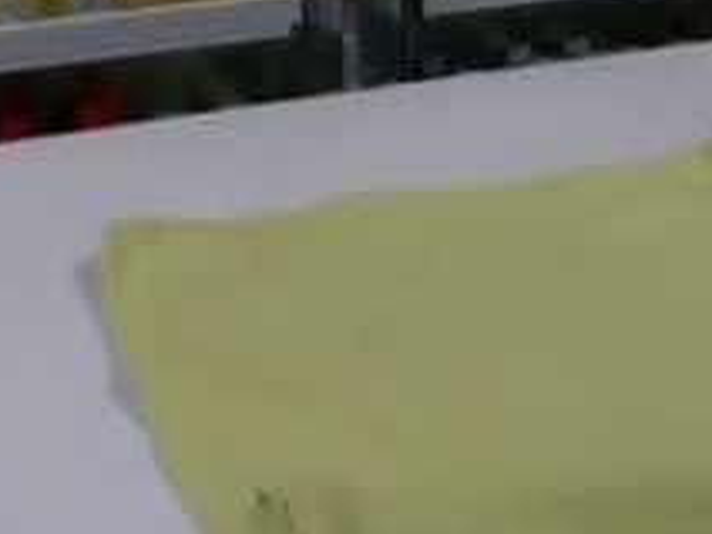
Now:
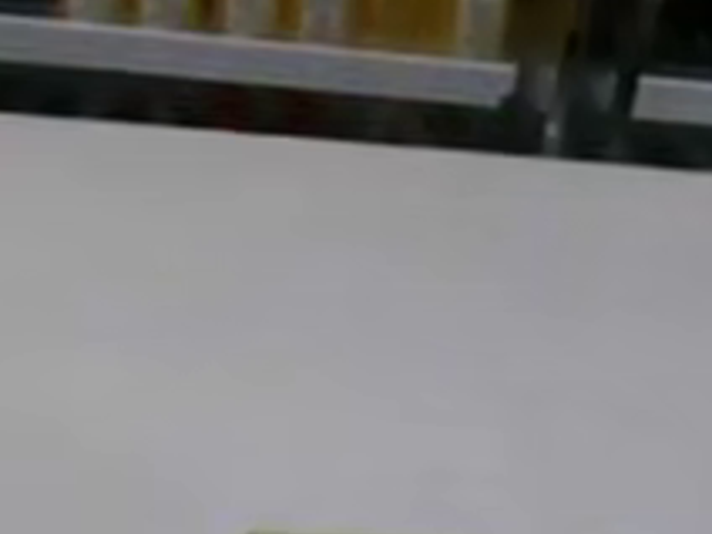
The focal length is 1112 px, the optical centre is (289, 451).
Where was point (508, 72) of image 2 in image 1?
out of view
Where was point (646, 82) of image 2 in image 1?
out of view
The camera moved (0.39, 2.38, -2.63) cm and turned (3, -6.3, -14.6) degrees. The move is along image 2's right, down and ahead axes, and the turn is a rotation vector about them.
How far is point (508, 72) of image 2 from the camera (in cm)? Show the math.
In image 1: out of view, so can't triangulate
Estimated depth ≈ 104.0 cm
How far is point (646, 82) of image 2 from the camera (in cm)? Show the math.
In image 1: out of view, so can't triangulate
Estimated depth ≈ 105.4 cm
